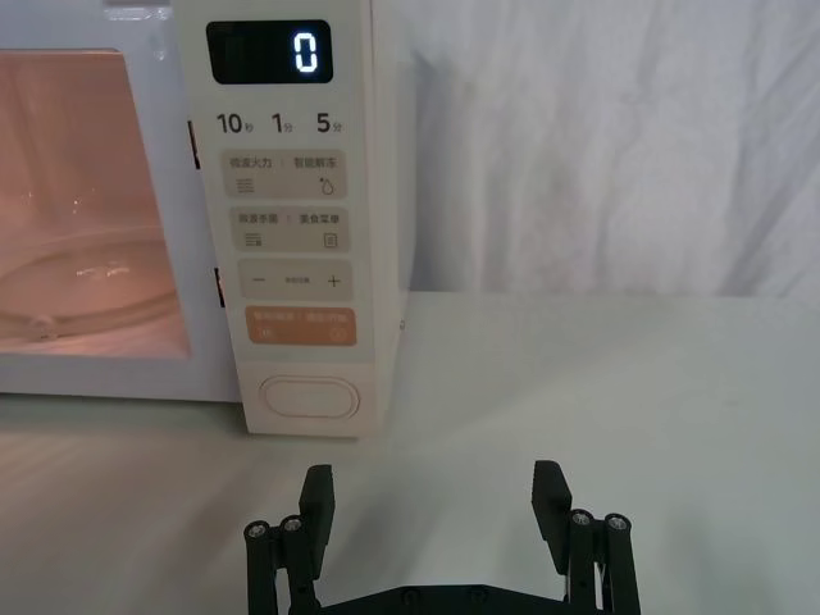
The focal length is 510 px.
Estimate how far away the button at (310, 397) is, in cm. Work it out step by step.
Physical span ≈ 5.7 cm
Opposite edges: (260, 394), (359, 400)
Span in the image = √((359 − 260)² + (400 − 394)²) = 99 px
Depth = focal length × physical span / span in the image = 510 × 5.7 / 99 = 29.4 cm
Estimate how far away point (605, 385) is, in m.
0.38
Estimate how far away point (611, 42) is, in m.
0.49
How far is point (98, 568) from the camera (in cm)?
23.8
